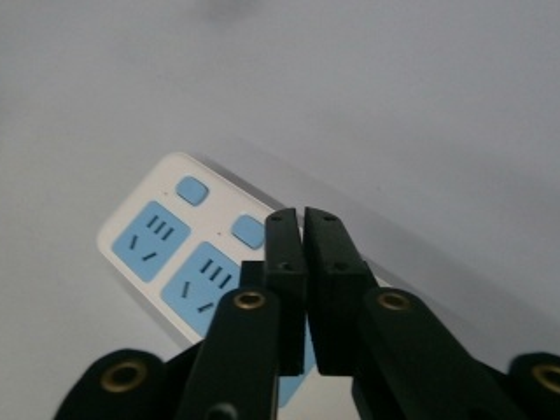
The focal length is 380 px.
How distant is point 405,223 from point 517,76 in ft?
0.341

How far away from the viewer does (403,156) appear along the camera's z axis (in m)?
0.208

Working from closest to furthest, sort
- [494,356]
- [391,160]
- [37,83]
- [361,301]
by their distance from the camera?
[361,301], [494,356], [391,160], [37,83]

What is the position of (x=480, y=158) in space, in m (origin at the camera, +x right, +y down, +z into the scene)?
(0.101, -0.026, 0.197)

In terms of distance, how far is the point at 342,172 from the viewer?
0.213m

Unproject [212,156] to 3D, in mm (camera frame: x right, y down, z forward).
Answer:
(-43, -34, 240)

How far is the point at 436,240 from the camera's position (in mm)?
186

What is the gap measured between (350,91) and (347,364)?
191mm

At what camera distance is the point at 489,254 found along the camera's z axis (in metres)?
0.177

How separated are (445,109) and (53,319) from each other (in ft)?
0.841

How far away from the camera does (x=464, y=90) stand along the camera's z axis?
0.706 ft

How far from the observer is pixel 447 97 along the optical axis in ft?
0.709

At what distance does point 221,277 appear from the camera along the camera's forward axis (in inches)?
6.79

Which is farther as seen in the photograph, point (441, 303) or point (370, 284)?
point (441, 303)

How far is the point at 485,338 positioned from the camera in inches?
6.48

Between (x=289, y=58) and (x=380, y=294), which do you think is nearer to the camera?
(x=380, y=294)

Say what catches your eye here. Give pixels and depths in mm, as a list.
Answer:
- power strip (182, 258): 181 mm

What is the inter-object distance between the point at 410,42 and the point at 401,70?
0.073 feet
